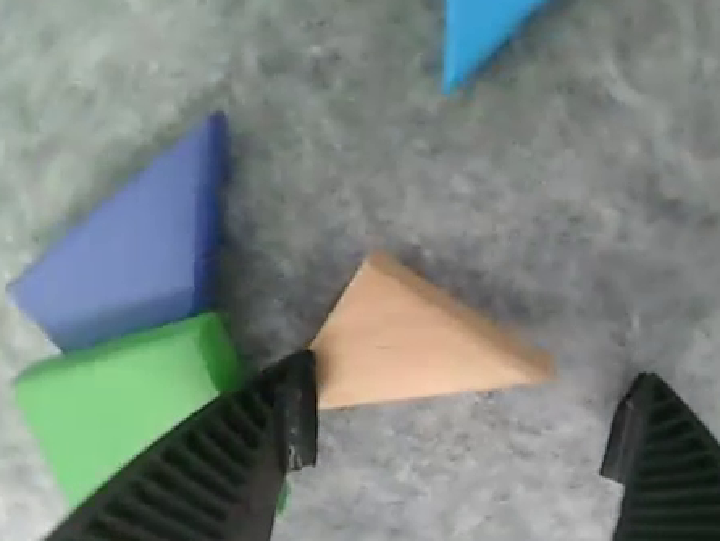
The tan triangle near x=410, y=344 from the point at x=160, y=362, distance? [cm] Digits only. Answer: 3.9
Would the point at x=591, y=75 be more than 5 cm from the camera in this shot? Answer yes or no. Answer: Yes
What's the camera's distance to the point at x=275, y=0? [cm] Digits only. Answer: 10.9
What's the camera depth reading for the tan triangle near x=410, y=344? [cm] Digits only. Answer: 11.6
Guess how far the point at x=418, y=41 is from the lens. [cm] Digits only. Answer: 10.7
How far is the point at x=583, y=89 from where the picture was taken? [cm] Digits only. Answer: 10.5
